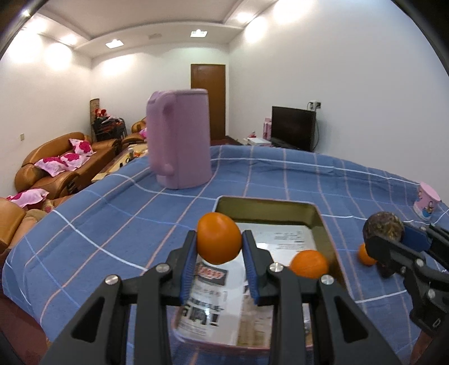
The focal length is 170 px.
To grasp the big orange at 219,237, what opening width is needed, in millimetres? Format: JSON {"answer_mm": 30}
